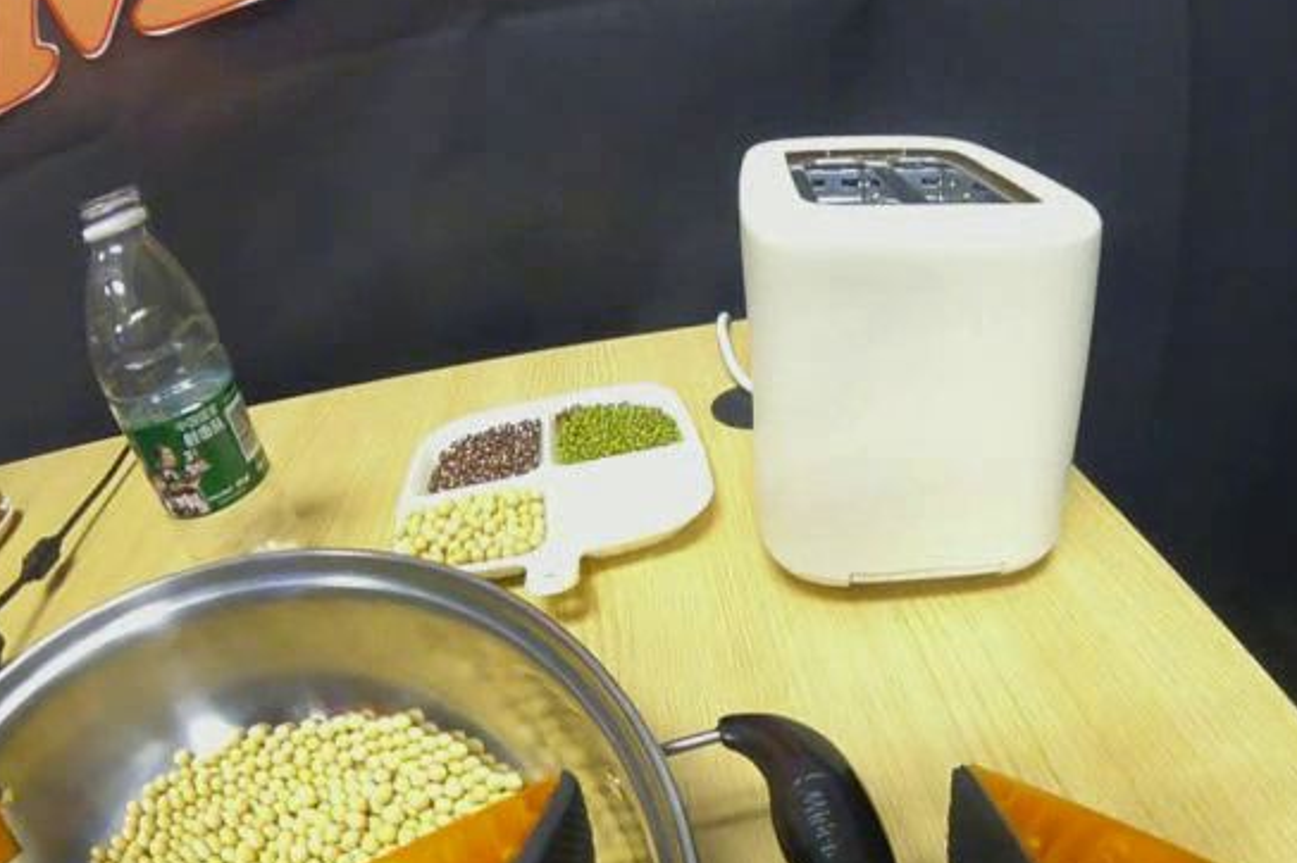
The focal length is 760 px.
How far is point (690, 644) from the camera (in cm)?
27.4
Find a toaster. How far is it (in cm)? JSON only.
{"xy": [923, 356], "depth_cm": 23.1}
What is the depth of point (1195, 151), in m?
0.566
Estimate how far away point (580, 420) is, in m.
0.414
